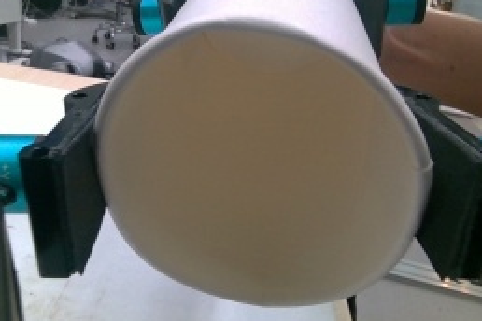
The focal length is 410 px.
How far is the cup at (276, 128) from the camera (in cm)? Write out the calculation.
True size ≈ 6.3 cm
Endpoints: (111, 212), (383, 74)
Apparent size = √((383 − 111)² + (212 − 74)²) = 305 px
Depth = focal length × true size ÷ apparent size = 410 × 6.3 ÷ 305 = 8.5 cm
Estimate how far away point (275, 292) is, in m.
0.09
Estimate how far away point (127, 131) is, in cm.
8.4
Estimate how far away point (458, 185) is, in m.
0.07
